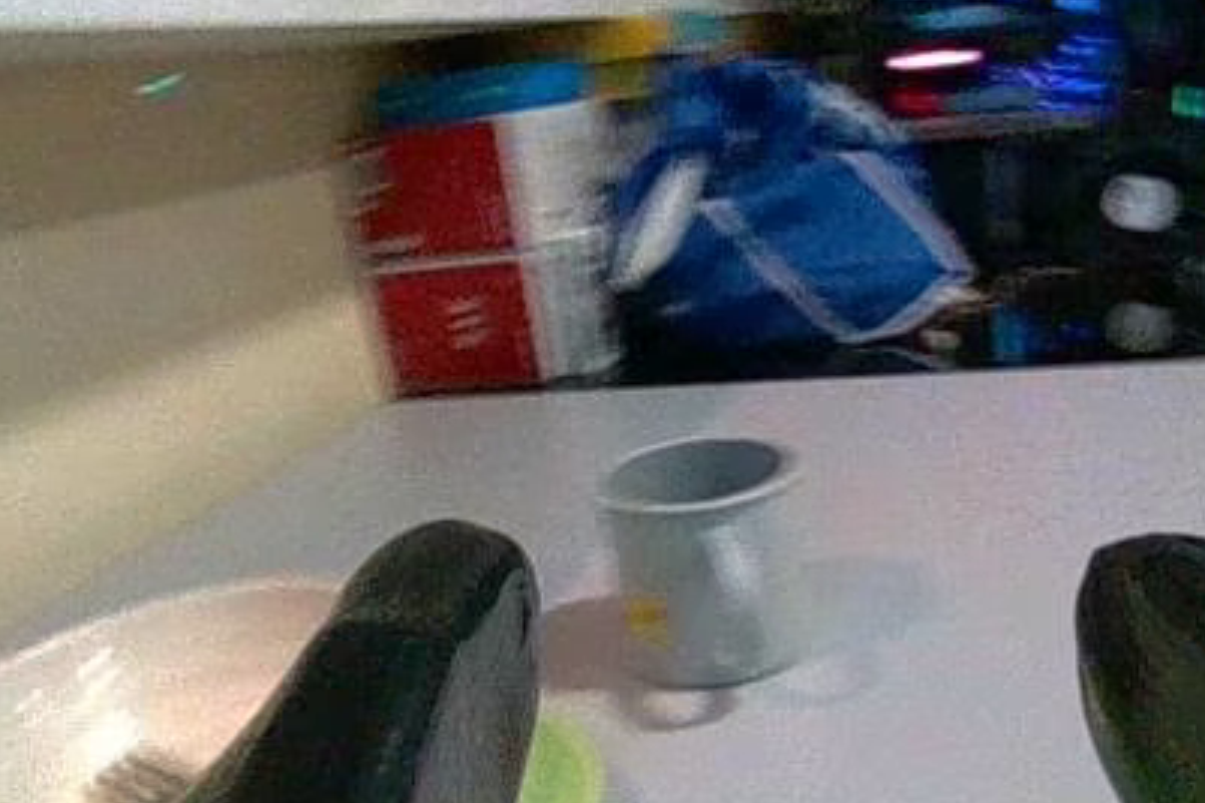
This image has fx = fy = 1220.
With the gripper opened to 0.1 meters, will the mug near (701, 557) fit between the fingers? yes
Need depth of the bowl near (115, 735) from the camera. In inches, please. 15.9 inches
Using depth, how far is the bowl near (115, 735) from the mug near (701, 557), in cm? 20.6 centimeters
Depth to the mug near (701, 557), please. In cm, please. 43.5 centimeters
